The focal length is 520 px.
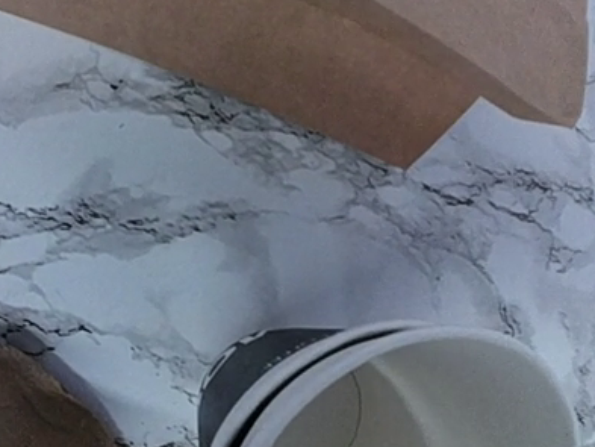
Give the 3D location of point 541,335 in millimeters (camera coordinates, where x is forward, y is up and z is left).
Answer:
(261, -59, -134)

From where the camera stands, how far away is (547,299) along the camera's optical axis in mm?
264

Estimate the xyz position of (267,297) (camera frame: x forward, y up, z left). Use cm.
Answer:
(21.7, -3.1, 1.2)

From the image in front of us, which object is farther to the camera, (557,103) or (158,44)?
(158,44)

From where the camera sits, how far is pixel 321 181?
229mm

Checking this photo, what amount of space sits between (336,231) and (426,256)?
4.7 cm

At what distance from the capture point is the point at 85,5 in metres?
0.179

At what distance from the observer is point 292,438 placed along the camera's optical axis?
17.9 cm

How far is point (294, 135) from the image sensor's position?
227mm

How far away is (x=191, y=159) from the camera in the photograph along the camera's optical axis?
0.212 meters

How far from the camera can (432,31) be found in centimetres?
11.9

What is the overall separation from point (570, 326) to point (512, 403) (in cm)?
18.7

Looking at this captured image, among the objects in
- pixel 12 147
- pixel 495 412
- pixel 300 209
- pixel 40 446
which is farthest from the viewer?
pixel 300 209

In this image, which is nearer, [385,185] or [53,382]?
[53,382]

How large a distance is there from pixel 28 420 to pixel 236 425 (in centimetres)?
11.5

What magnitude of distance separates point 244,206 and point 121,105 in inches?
2.64

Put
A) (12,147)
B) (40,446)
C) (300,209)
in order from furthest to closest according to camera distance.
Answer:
1. (300,209)
2. (12,147)
3. (40,446)

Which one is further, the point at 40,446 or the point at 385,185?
the point at 385,185

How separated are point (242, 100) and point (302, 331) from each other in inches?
3.95

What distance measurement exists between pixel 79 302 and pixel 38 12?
0.123 meters

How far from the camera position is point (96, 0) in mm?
176

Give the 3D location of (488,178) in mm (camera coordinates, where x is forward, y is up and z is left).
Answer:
(257, 23, -98)

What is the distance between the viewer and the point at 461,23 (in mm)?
122
